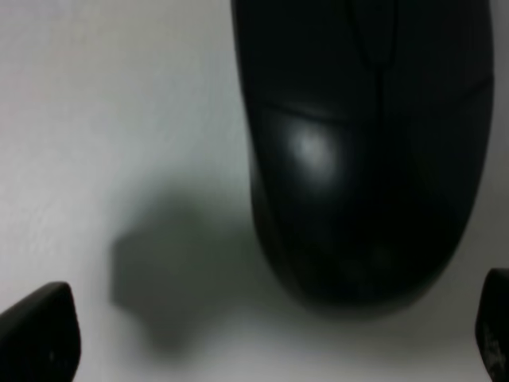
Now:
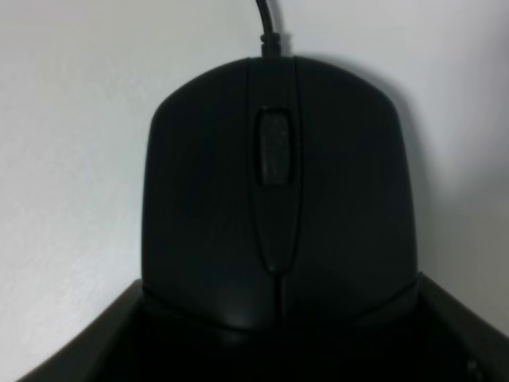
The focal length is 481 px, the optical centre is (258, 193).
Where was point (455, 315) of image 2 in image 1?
on the gripper
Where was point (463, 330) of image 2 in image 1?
on the gripper
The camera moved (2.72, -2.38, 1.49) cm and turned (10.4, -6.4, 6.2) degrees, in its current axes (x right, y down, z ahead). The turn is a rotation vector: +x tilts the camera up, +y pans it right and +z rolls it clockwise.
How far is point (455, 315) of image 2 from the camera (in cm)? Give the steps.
Match in image 1: it moves with the camera, so can't triangulate
Depth by eye ≈ 10.1 cm
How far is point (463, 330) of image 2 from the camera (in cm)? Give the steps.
Match in image 1: it moves with the camera, so can't triangulate
Depth by eye ≈ 9.7 cm
